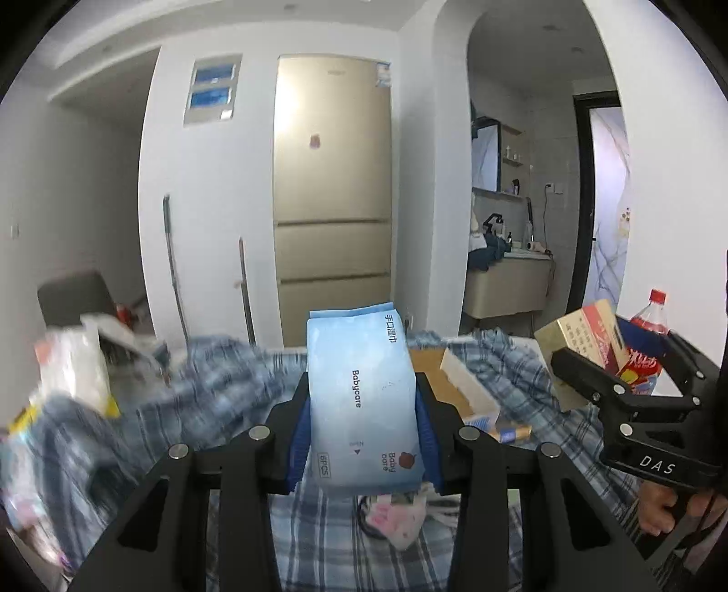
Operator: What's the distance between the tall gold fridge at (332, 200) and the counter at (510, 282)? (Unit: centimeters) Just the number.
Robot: 118.8
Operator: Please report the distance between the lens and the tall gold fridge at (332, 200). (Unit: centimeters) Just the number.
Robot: 112.3
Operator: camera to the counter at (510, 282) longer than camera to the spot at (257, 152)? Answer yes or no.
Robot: Yes.
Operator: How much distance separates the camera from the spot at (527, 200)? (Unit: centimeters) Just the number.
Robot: 195.5
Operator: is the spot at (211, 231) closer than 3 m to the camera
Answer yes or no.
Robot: Yes.
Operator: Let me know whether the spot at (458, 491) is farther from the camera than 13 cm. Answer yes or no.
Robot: No.
